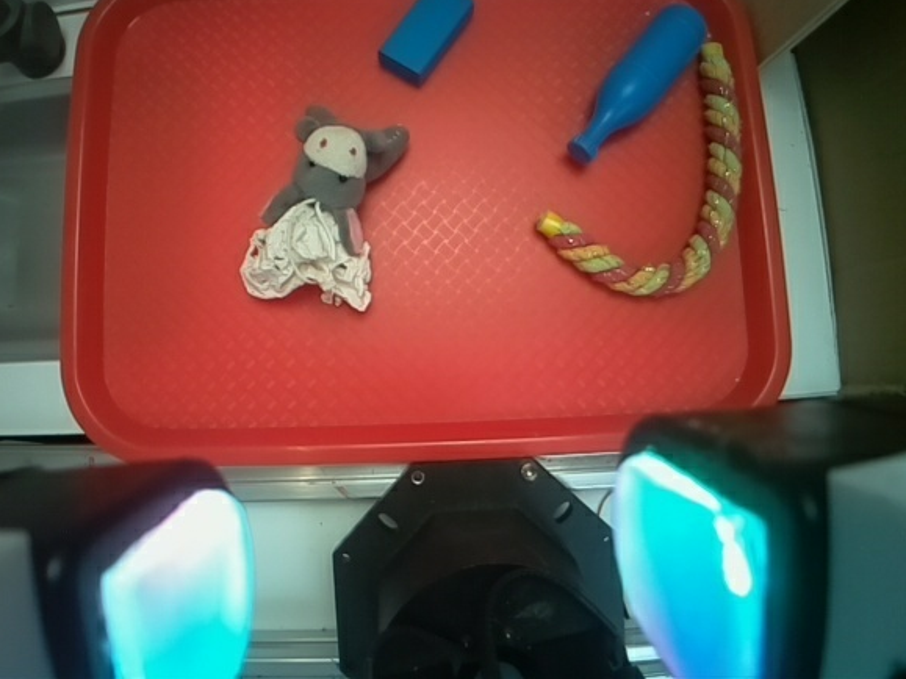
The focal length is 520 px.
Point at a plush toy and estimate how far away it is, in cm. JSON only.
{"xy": [334, 165], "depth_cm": 25.2}
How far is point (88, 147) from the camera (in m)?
0.285
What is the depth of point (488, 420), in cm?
28.7
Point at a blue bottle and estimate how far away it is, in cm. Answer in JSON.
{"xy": [639, 80], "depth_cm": 27.4}
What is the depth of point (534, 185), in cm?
29.9
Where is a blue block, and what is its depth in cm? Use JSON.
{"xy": [424, 33], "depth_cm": 29.3}
